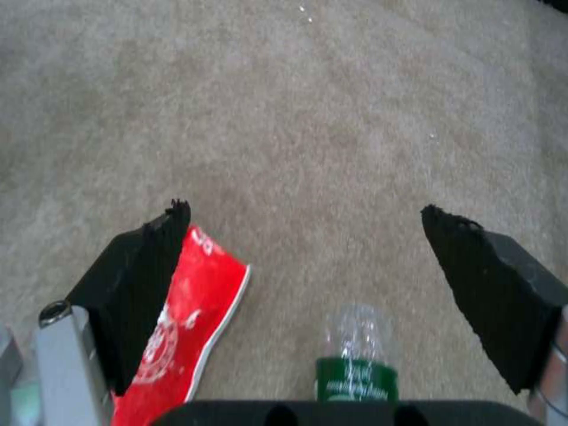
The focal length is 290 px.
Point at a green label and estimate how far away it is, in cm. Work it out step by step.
Position in the image: (344, 379)
Opposite edges: (317, 379), (396, 379)
Apparent size = 396 - 317 = 79 px
Real size: about 5.3 cm
Depth = focal length * real size / apparent size = 290 * 5.3 / 79 = 19.5 cm
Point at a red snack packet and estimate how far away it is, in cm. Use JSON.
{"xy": [210, 278], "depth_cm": 23.2}
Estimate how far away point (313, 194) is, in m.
0.330
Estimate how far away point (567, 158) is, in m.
0.454
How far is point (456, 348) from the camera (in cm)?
27.8
